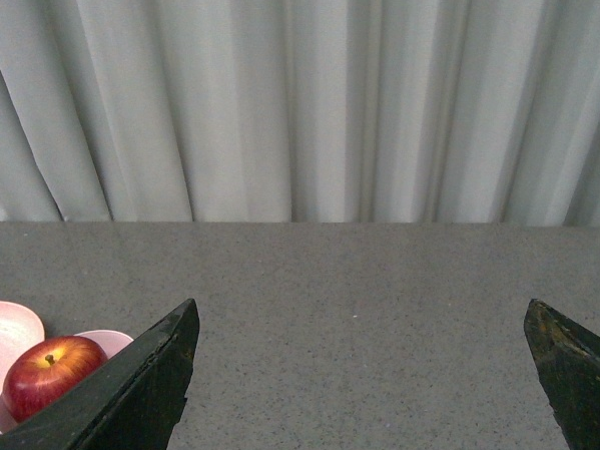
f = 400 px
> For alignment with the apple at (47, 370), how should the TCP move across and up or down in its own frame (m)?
Left 0.237 metres, down 0.204 metres
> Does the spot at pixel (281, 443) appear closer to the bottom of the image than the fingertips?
Yes
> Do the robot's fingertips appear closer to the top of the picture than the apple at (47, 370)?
Yes
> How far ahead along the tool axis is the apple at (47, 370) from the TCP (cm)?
About 14.5 centimetres
